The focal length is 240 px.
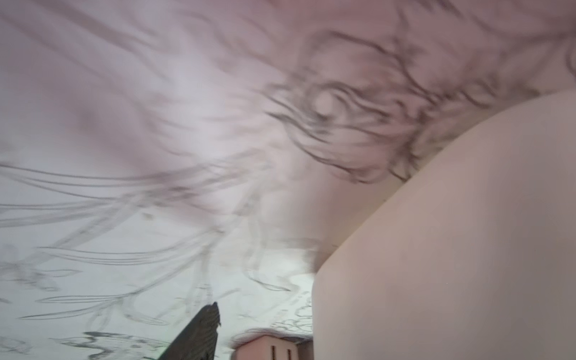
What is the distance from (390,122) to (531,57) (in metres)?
0.040

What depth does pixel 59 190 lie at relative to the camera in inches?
3.38

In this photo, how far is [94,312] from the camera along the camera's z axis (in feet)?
0.487

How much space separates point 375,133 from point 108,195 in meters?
0.096

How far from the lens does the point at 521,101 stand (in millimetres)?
74

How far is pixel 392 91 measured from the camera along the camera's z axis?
0.070 metres

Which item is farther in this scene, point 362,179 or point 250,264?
point 250,264

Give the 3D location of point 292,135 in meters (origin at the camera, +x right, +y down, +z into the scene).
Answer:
(0.002, -0.013, 0.077)

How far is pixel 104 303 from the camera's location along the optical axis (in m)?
0.142

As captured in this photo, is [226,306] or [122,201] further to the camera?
[226,306]

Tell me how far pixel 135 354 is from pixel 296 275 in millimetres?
173

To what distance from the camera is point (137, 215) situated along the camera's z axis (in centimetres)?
9.6

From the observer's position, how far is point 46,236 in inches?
3.99

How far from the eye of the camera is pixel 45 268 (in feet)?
0.380

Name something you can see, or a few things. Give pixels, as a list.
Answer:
- box wall (481,271)

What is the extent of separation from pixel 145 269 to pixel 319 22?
0.128 meters

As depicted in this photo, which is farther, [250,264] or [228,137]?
[250,264]

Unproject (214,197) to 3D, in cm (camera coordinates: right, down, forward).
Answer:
(-2.8, 0.6, 9.3)
